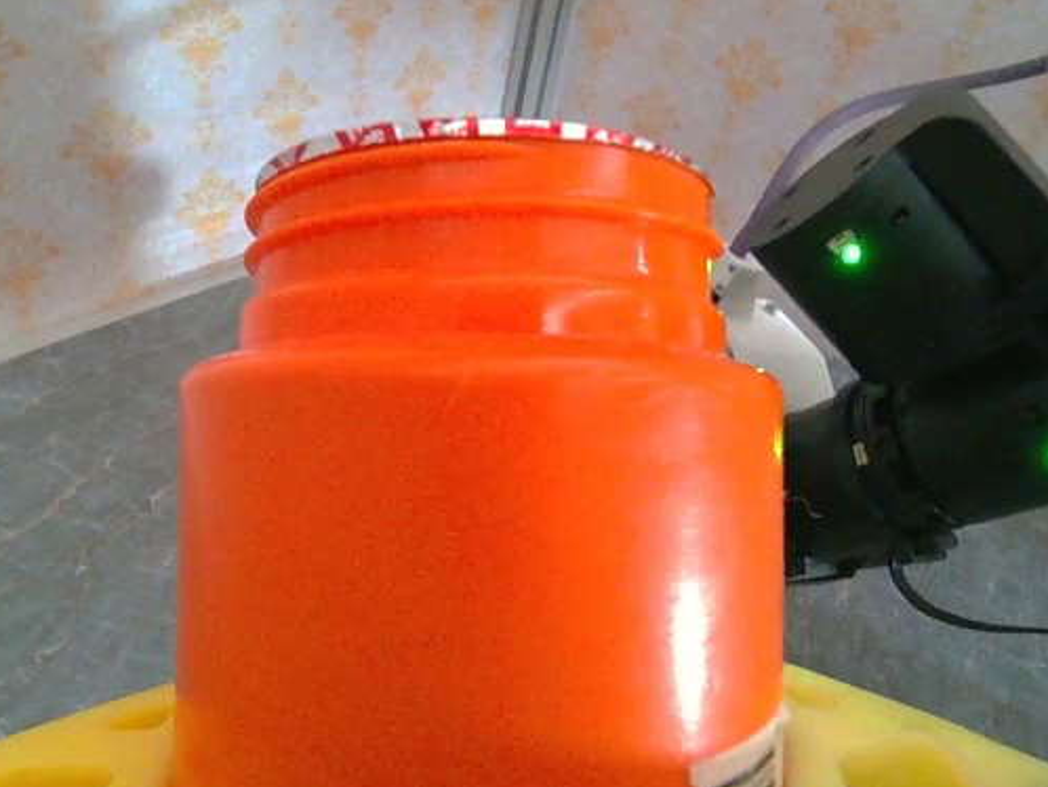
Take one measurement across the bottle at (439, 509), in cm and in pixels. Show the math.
Real size: about 4.7 cm
Edges: (179, 509), (781, 509)
Size in the image = 781 - 179 = 602 px
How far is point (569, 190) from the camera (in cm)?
6.1
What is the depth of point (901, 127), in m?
0.221
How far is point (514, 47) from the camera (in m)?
0.772
